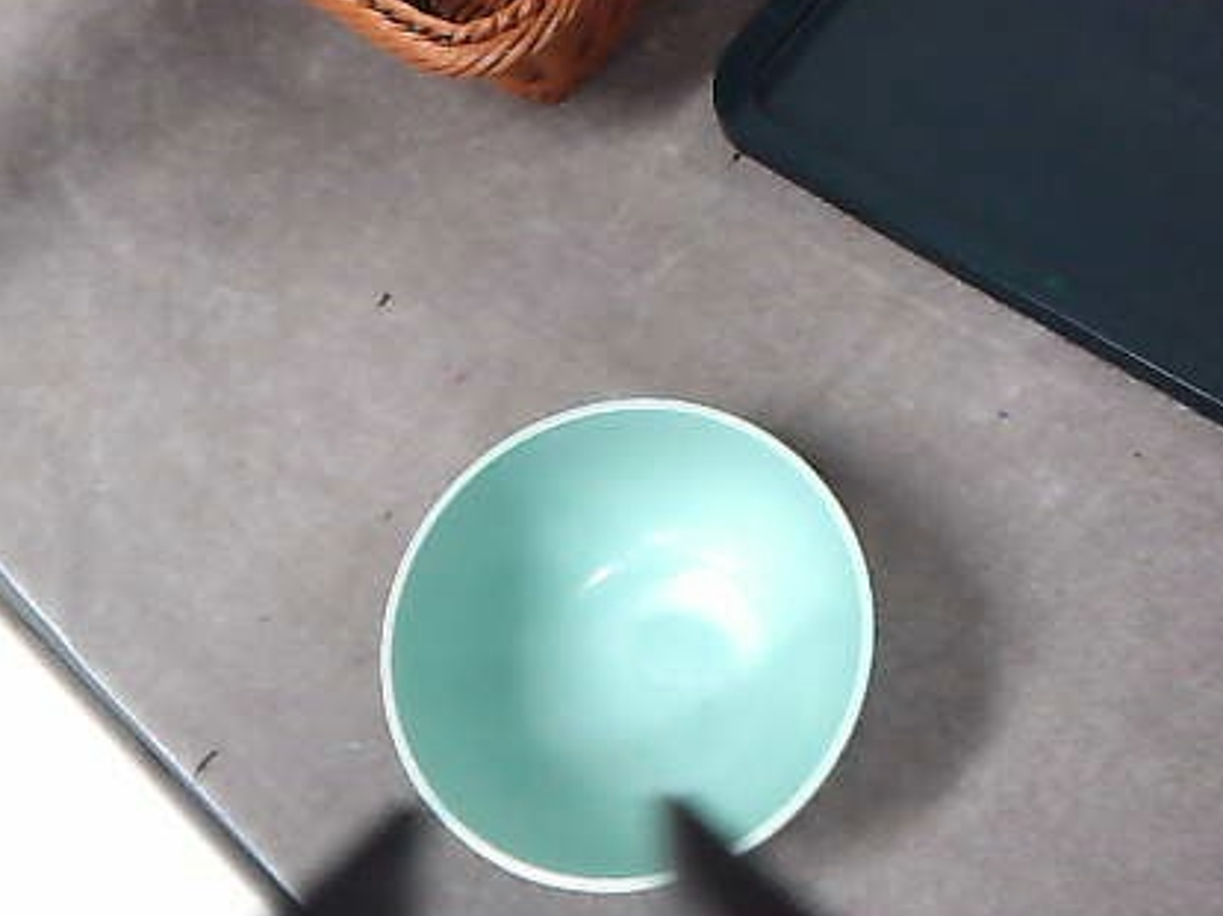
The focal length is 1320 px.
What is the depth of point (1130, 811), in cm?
31.4
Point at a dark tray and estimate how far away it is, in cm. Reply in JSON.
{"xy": [1124, 69], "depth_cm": 37.5}
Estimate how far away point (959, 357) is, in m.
0.36
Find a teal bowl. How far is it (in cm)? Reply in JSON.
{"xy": [626, 622], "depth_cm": 36.5}
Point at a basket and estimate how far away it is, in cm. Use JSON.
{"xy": [534, 13], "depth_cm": 37.8}
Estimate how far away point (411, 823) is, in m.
0.37
